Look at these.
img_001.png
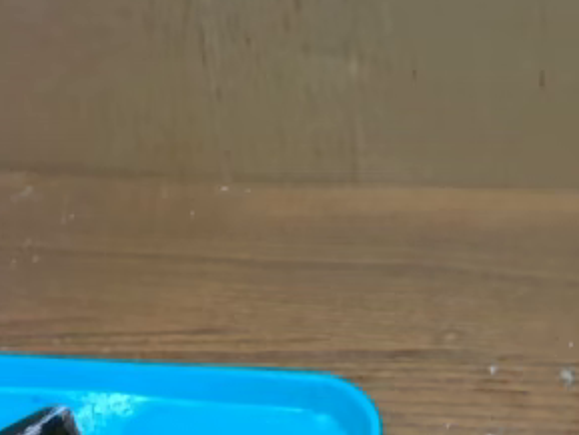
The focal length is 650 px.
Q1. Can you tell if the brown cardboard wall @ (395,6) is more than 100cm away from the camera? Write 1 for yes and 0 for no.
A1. 0

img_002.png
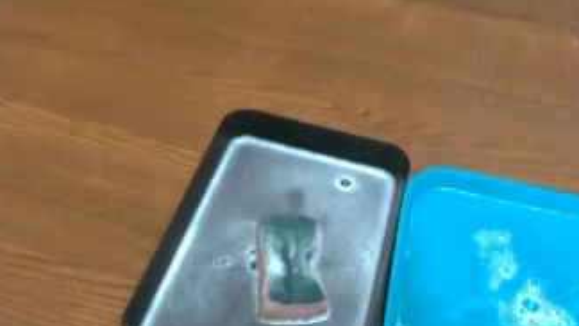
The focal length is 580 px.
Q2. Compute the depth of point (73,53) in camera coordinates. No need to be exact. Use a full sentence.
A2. The distance from the camera to point (73,53) comes out to 69cm.

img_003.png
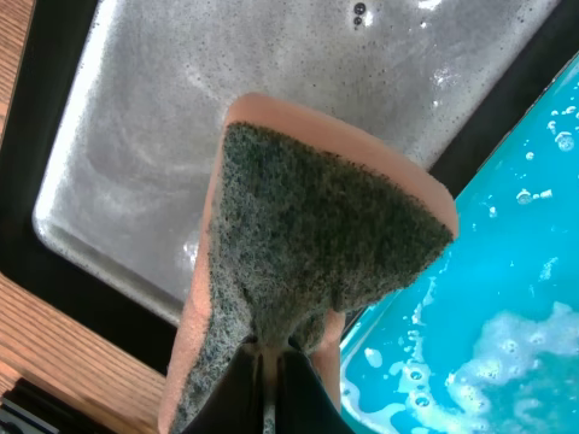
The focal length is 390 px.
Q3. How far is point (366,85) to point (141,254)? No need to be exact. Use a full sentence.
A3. Point (366,85) and point (141,254) are 16cm apart.

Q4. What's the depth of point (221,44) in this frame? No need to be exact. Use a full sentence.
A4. The z-distance from the camera to point (221,44) is 19cm.

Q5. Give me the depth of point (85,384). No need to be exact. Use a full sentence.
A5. From where the picture was taken, point (85,384) is about 29cm away.

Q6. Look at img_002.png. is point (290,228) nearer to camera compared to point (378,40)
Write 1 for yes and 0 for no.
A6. 1

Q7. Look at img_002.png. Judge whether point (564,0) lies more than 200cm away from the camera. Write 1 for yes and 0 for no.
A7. 0

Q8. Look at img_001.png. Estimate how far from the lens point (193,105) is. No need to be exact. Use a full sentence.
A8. Looking through the camera, point (193,105) is about 68cm away.

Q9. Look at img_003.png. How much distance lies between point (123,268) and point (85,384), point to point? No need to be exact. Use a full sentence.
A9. Measured point to point, point (123,268) and point (85,384) are 12cm apart.

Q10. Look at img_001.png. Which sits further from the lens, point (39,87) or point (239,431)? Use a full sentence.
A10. Of point (239,431) and point (39,87), the more remote from the camera is point (39,87).

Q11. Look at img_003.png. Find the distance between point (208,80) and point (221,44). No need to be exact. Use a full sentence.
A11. The estimated distance from point (221,44) to point (208,80) is 2cm.

